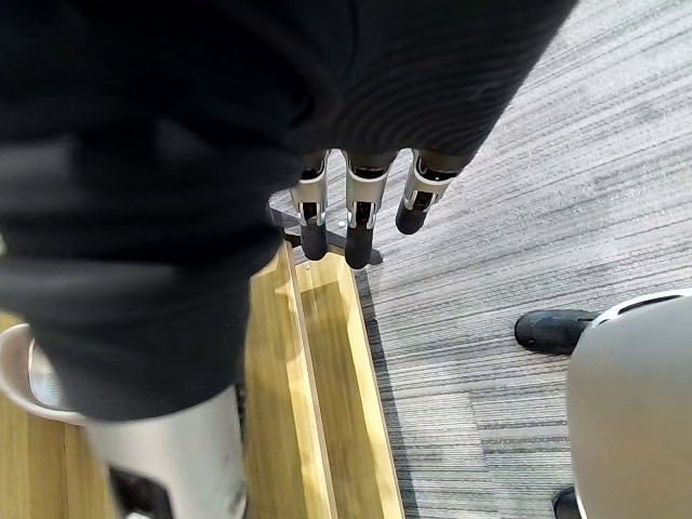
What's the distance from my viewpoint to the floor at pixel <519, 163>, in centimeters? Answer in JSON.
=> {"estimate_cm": 53.9}
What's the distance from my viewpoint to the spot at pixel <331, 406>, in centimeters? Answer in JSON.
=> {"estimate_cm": 55.1}
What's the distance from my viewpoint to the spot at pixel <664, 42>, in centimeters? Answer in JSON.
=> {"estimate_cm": 45.5}
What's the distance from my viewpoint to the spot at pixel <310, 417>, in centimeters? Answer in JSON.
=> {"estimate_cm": 39.8}
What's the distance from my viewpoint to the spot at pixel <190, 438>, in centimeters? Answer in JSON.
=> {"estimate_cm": 5.6}
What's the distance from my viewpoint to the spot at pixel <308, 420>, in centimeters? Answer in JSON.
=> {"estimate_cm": 39.8}
